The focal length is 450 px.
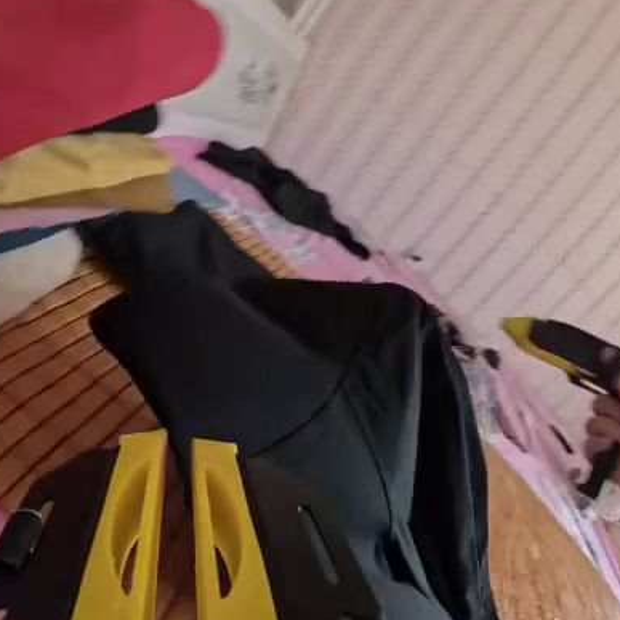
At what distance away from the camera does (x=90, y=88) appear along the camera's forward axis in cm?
32.5

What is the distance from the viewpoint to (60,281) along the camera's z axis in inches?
18.92

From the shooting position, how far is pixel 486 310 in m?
2.416

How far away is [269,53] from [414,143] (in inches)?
32.01

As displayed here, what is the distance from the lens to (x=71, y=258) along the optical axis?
1.572 feet

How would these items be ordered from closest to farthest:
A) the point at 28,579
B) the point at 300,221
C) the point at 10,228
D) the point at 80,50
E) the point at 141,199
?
1. the point at 28,579
2. the point at 80,50
3. the point at 10,228
4. the point at 141,199
5. the point at 300,221

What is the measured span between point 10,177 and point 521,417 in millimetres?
1797

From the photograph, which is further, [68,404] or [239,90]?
[239,90]

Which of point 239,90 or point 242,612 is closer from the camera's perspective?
point 242,612

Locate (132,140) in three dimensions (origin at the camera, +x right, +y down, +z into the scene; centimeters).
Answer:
(-16.5, -17.7, 42.3)

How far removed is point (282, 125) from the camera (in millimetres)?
2321

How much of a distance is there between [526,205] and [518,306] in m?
0.516

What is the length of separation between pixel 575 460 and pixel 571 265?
0.955 meters

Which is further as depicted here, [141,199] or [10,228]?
[141,199]

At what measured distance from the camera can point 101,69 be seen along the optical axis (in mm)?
323

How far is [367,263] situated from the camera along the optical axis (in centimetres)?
177.6

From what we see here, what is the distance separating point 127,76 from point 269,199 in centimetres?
124.0

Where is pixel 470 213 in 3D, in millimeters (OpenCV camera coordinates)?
(809, -501, 2283)

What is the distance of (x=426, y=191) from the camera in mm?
2295

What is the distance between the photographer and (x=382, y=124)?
2.232m

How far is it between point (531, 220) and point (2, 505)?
245.3 centimetres

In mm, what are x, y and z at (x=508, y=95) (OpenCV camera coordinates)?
(979, -1052, 2053)

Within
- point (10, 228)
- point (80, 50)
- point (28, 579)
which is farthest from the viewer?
point (10, 228)
